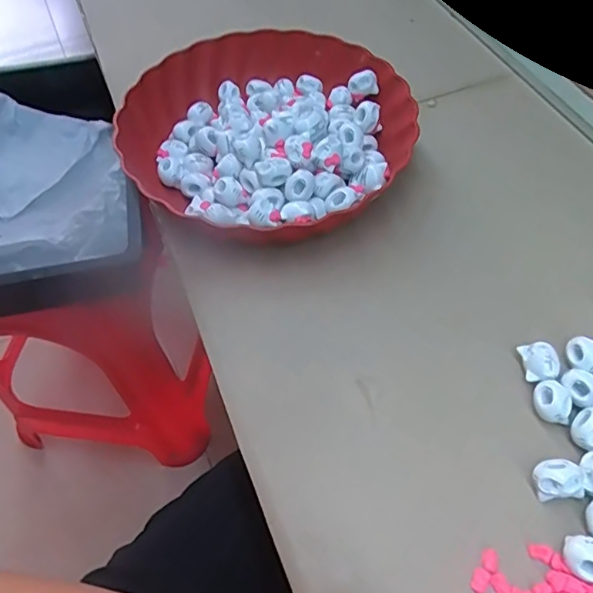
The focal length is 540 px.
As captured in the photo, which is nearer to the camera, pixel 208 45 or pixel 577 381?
pixel 577 381

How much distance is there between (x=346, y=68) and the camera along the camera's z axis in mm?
507

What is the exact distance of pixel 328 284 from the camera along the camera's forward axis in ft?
1.319

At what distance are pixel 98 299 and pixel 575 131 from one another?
62.7 cm

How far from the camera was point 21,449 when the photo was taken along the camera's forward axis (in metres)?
1.079

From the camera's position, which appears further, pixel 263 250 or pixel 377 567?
pixel 263 250

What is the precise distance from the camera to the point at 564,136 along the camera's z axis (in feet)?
1.600

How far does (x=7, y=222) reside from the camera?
788 millimetres

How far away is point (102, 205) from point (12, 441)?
61.1cm

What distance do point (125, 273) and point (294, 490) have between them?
51.2 cm

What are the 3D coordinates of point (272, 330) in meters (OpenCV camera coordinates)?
(-0.017, 0.023, 0.375)

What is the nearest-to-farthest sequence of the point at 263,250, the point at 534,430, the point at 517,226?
1. the point at 534,430
2. the point at 263,250
3. the point at 517,226

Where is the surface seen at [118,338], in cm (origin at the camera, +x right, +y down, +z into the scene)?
(-28.5, 6.7, 86.7)

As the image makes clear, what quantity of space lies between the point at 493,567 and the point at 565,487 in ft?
0.200

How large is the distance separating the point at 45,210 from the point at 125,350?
0.253 metres

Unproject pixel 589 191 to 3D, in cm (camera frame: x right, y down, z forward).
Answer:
(24.5, -8.8, 45.2)

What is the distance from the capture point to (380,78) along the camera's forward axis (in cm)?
49.1

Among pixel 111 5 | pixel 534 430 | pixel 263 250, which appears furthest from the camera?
pixel 111 5

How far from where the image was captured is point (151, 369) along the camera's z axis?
0.951 meters

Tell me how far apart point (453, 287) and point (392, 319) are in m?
0.057

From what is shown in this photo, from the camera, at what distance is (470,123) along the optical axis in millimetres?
509

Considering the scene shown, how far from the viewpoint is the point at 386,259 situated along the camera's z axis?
42.3 cm

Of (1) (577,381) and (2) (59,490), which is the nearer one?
(1) (577,381)
